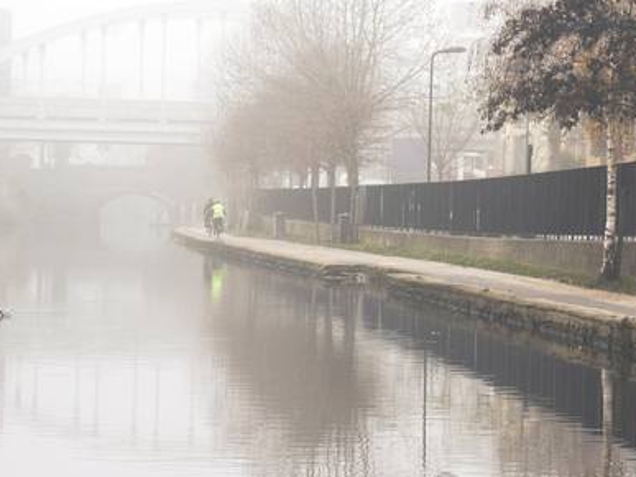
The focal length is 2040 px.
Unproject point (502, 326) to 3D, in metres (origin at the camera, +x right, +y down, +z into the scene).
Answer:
(2.58, 1.24, 28.63)

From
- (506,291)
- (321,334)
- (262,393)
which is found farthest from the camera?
(506,291)

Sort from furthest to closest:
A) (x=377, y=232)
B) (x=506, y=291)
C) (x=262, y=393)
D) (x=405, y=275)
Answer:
(x=377, y=232) → (x=405, y=275) → (x=506, y=291) → (x=262, y=393)

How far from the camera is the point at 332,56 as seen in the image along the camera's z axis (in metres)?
68.4

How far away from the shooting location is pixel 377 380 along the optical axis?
1908 centimetres

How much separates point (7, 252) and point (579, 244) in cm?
3259

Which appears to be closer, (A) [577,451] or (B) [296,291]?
(A) [577,451]

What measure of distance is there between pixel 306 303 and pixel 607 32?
6730mm

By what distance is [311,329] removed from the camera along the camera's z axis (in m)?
26.8

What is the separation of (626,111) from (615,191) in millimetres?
2640

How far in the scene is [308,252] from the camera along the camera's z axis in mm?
58348

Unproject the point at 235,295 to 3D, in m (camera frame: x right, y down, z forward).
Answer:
(-1.50, 1.03, 37.42)

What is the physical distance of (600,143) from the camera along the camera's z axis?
4240 centimetres

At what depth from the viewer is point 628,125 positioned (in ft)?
122

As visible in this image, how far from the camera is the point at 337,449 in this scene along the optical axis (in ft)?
44.0

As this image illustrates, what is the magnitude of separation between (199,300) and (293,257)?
1633 centimetres

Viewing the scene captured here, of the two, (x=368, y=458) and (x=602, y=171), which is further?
(x=602, y=171)

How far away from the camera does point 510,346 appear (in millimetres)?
24528

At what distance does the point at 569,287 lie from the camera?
35.4 metres

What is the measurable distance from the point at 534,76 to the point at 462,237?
73.3 ft

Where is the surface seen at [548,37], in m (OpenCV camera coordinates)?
(3.63, -3.18, 32.15)

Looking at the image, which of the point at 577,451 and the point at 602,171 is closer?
the point at 577,451

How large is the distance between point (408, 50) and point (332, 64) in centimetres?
322
